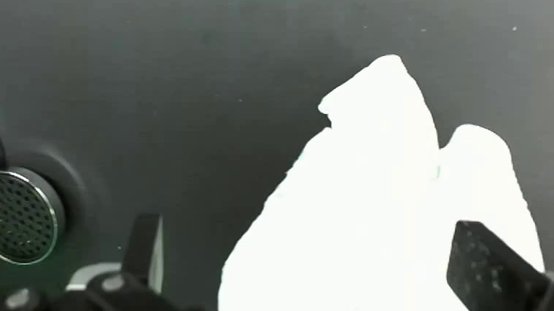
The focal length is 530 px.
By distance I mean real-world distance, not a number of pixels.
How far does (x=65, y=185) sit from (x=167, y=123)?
0.393ft

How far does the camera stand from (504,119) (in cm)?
38.5

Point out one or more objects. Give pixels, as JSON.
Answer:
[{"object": "cloth", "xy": [358, 201]}]

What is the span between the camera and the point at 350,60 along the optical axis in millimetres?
388

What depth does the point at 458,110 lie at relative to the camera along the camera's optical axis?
1.272ft

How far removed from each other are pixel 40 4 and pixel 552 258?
1.418 ft

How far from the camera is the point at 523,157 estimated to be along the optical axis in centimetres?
39.2

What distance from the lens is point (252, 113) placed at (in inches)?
16.21

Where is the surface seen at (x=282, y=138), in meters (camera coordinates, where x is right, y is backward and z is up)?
(0.003, -0.413, 0.013)

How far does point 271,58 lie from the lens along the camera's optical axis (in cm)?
39.6

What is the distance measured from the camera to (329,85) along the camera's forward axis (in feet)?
1.298

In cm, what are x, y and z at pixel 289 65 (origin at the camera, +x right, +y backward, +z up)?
(0.8, -39.6, 6.6)

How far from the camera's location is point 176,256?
0.465 meters

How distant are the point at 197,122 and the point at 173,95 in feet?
0.095

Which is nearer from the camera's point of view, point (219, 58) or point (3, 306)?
point (3, 306)

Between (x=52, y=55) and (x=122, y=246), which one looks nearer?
(x=52, y=55)

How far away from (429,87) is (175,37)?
18.6 cm

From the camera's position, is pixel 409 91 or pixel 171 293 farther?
pixel 171 293
